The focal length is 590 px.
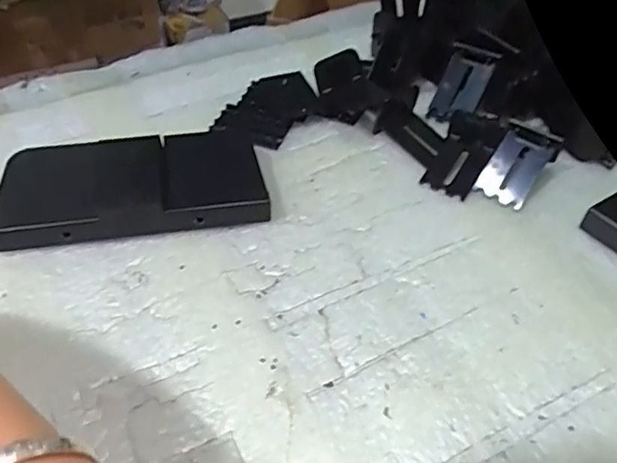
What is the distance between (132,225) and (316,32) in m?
0.278

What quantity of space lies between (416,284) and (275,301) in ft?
0.275

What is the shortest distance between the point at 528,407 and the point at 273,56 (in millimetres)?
345

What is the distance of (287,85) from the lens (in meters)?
0.460

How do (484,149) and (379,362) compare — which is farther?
(484,149)

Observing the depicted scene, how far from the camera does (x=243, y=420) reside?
0.943 feet

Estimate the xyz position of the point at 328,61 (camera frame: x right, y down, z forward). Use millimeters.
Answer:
(15, -129, 448)

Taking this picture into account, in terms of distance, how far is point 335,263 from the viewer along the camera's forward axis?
1.171ft

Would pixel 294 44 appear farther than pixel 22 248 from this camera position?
Yes

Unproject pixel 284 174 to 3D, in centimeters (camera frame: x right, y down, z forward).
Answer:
(-1.6, -4.0, 41.0)

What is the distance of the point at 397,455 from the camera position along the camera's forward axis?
0.277m

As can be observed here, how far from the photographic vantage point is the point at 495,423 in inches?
11.33

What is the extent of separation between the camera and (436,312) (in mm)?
334

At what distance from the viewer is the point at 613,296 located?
1.121ft

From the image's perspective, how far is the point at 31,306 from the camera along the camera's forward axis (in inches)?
12.97

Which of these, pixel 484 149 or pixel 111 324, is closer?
pixel 111 324

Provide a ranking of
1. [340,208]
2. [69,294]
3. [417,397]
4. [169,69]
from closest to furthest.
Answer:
[417,397] → [69,294] → [340,208] → [169,69]

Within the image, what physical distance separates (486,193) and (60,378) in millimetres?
283

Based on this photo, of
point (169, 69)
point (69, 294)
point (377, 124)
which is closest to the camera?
point (69, 294)

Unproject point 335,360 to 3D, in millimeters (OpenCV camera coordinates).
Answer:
(14, 68, 311)

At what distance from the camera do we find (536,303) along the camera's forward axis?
0.339m

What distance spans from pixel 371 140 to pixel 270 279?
5.80 inches

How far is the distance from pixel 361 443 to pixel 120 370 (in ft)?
0.419
